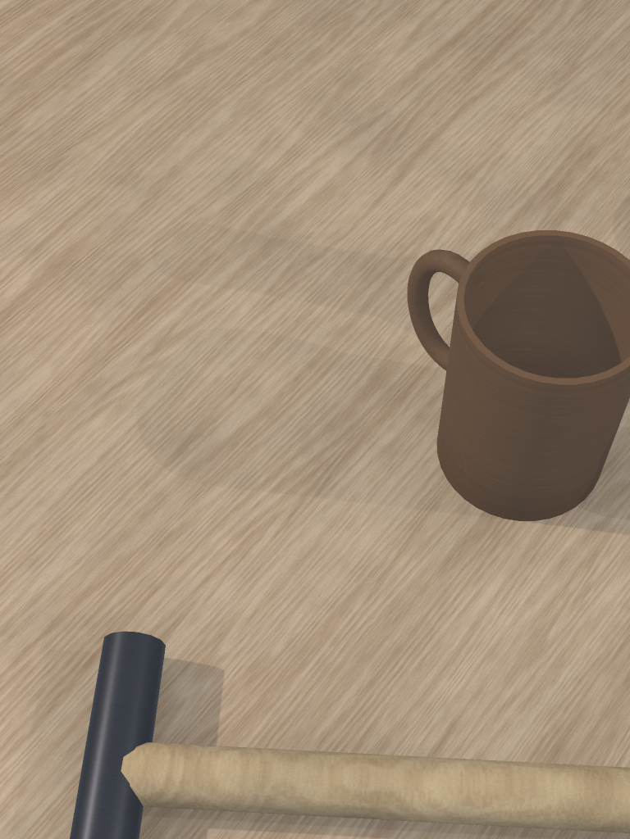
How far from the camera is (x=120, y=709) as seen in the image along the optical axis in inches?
17.82

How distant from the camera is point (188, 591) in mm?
509

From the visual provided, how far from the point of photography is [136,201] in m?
0.643

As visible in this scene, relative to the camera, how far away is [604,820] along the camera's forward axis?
431 millimetres

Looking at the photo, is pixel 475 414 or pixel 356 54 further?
pixel 356 54

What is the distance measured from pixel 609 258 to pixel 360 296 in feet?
0.537

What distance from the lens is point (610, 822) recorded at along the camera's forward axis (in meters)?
0.431

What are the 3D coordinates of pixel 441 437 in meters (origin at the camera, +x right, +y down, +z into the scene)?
(0.060, 0.009, 0.529)

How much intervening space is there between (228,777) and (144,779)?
0.108ft

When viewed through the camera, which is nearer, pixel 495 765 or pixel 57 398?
pixel 495 765

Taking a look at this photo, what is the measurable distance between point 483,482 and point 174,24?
1.303 feet

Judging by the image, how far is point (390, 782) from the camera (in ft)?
1.430

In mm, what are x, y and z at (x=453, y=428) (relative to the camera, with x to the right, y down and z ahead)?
(62, 4, 503)

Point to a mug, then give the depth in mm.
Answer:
[541,329], 528 mm

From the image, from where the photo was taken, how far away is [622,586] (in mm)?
507

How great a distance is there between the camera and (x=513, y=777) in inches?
17.17

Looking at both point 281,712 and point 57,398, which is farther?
point 57,398

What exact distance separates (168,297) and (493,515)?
211mm
